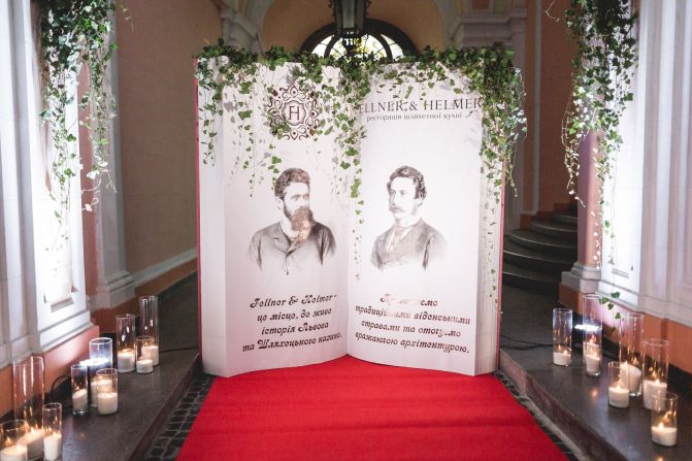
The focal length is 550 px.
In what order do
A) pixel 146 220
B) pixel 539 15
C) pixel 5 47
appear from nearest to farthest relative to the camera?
pixel 5 47
pixel 146 220
pixel 539 15

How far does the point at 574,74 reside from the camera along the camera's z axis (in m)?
4.41

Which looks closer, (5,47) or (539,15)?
(5,47)

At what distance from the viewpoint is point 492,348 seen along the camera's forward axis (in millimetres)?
4067

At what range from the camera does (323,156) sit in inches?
160

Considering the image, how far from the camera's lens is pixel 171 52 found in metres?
6.61

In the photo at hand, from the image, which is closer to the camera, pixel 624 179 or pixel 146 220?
pixel 624 179

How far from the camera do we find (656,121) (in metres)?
3.75

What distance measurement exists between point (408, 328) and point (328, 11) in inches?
413

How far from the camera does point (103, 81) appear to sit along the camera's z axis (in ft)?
14.8

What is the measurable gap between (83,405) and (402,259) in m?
2.26

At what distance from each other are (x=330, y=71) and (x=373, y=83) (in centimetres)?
32

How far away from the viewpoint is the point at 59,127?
134 inches

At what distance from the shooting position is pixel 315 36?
13.7m

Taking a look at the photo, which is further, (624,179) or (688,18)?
(624,179)

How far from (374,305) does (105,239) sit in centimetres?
231

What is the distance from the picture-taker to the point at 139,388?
3487 mm

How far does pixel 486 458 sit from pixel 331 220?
2.00 meters

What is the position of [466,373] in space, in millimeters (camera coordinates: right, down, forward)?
(876, 1040, 4014)

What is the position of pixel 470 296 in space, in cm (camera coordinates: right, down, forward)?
(89, 47, 397)

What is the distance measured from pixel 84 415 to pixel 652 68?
416 centimetres

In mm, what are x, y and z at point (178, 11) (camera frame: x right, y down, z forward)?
(-2041, -2672, 6815)

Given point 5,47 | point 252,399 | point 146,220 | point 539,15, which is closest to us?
point 5,47
